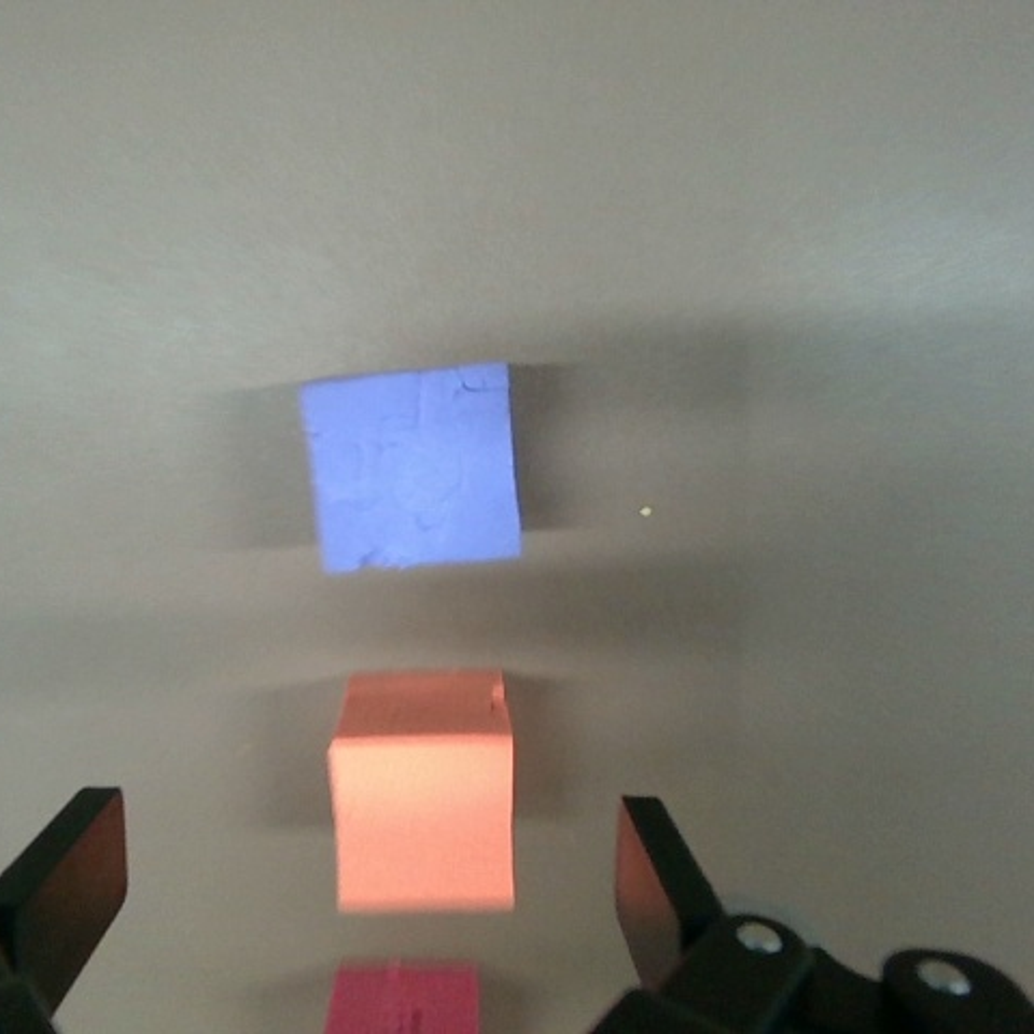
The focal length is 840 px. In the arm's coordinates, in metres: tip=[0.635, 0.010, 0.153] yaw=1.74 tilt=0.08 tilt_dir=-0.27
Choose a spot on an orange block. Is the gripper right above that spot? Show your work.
Orange block: at (421, 755)
Spot straight below the gripper: (412, 621)
Error right in the picture ≈ 0.005 m
Error up in the picture ≈ -0.027 m
Picture right, in the arm's axes = (cos(yaw), sin(yaw)) = (cos(1.74), sin(1.74)) = (-0.168, 0.986)
Picture up, in the arm's axes = (-sin(yaw), cos(yaw)) = (-0.986, -0.168)
Move = error right · picture right + error up · picture up = 0.005 · (-0.168, 0.986) + (-0.027) · (-0.986, -0.168) = (0.026, 0.009) m
Goal = tip + move = (0.635, 0.010) + (0.026, 0.009) = (0.661, 0.019) m
Distance to move = √(0.026² + 0.009²) = 0.028 m
Lined up (within 0.02 m)? 0.028 ≥ 0.02, so no
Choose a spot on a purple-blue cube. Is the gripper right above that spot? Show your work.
Purple-blue cube: at (410, 451)
Spot straight below the gripper: (412, 621)
Error right in the picture ≈ 0.005 m
Error up in the picture ≈ 0.070 m
Picture right, in the arm's axes = (cos(yaw), sin(yaw)) = (cos(1.74), sin(1.74)) = (-0.168, 0.986)
Picture up, in the arm's axes = (-sin(yaw), cos(yaw)) = (-0.986, -0.168)
Move = error right · picture right + error up · picture up = 0.005 · (-0.168, 0.986) + 0.070 · (-0.986, -0.168) = (-0.070, -0.007) m
Goal = tip + move = (0.635, 0.010) + (-0.070, -0.007) = (0.565, 0.003) m
Distance to move = √((-0.070)² + (-0.007)²) = 0.070 m
Lined up (within 0.02 m)? 0.070 ≥ 0.02, so no
